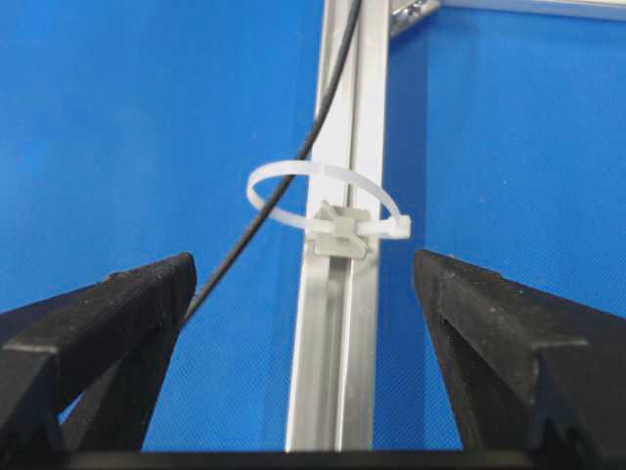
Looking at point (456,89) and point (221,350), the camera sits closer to point (221,350).
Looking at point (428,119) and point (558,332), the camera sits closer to point (558,332).
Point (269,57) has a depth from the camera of 0.312 metres.
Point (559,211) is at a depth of 0.279 metres.
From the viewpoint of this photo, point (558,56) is 0.313 metres away.
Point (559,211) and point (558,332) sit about 0.206 metres from each other.
